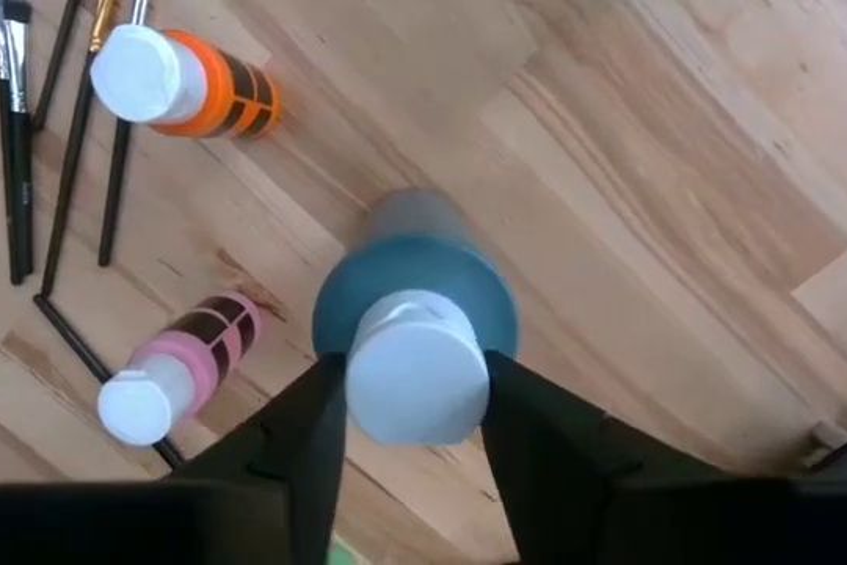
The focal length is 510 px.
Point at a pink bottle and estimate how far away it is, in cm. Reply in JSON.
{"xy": [157, 393], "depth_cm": 17.1}
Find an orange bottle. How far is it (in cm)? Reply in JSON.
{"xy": [170, 83], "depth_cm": 14.5}
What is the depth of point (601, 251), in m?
0.242
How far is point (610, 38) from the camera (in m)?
0.219
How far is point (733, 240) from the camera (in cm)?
23.6
